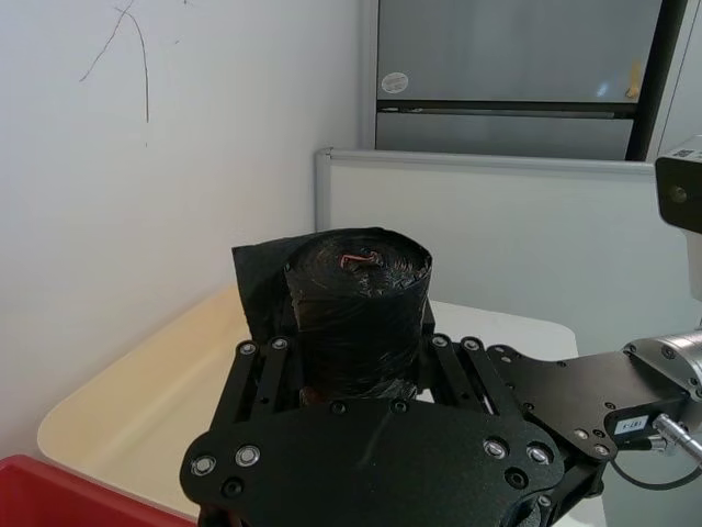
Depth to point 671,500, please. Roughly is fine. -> 95 centimetres.
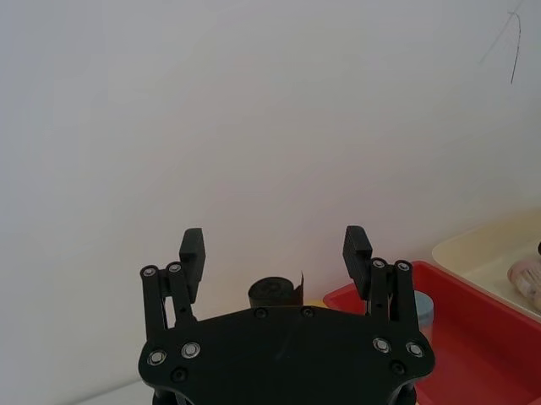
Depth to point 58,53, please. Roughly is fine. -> 31 centimetres.
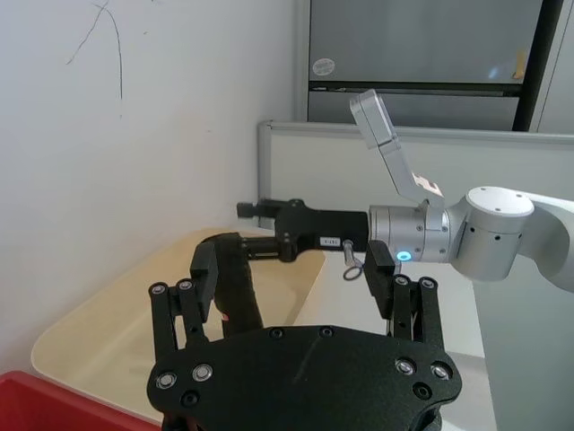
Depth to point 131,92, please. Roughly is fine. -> 49 centimetres.
